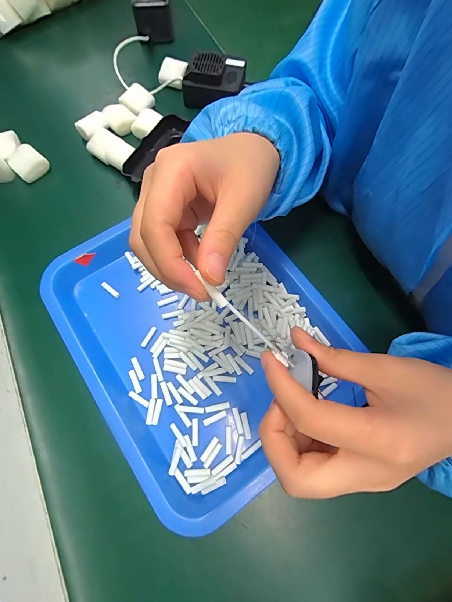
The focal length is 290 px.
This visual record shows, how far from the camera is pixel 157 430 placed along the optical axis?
0.267 m

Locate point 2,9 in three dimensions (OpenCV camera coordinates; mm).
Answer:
(-336, -437, 440)

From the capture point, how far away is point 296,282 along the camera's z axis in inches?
11.94

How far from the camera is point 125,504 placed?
25.6cm

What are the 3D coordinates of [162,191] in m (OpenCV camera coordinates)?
(-0.030, -0.052, 0.140)

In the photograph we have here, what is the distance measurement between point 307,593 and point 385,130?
365 mm

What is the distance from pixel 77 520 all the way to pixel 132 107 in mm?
467

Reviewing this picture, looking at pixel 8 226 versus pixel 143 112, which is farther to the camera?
pixel 143 112

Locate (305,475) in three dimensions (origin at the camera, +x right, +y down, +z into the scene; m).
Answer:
(0.036, 0.080, 0.135)

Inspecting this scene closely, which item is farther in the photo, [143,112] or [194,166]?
[143,112]

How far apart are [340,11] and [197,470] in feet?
1.371

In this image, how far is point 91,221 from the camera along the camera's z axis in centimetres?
36.8

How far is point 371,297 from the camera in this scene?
0.312 m

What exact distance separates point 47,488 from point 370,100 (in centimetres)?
41.2

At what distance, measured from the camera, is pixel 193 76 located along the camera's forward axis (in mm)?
382

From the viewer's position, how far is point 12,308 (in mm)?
308

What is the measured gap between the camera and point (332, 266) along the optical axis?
0.342 meters

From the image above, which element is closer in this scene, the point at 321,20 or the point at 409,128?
the point at 409,128

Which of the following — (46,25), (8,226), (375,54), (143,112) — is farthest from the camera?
(46,25)

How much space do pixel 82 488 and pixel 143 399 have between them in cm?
8.6

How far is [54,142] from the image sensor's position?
0.402m

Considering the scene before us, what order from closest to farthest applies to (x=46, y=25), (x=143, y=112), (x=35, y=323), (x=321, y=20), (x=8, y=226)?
(x=321, y=20)
(x=35, y=323)
(x=8, y=226)
(x=143, y=112)
(x=46, y=25)

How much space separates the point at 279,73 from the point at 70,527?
1.422ft
